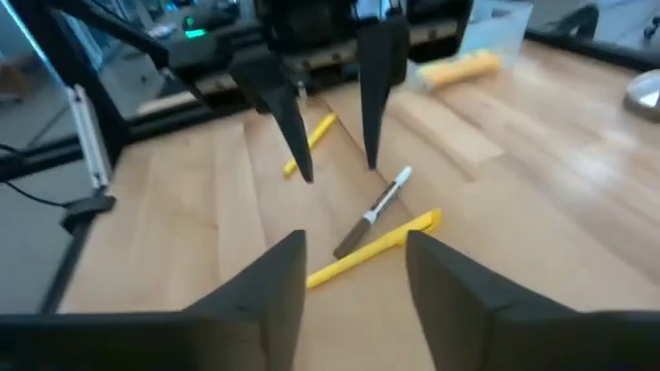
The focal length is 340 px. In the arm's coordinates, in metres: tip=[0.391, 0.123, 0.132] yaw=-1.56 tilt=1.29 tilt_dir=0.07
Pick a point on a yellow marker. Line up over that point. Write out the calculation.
Yellow marker: pixel (372, 247)
Spot straight below the gripper: below the image
Gap right in the image ~ 0.001 m
Gap up in the image ~ 0.122 m
Image right, in the arm's axes = (cos(yaw), sin(yaw)) = (cos(-1.56), sin(-1.56)) = (0.011, -1.000)
Image up, in the arm's axes = (-sin(yaw), cos(yaw)) = (1.000, 0.011)
Move = gap right * image right + gap up * image up = 0.001 * (0.011, -1.000) + 0.122 * (1.000, 0.011) = (0.122, 0.000) m
Target = tip + move = (0.391, 0.123) + (0.122, 0.000) = (0.513, 0.123) m
Length of the move = sqrt(0.122**2 + 0.000**2) = 0.122 m
Lined up before the move (within 0.02 m)? 0.122 >= 0.02, so no
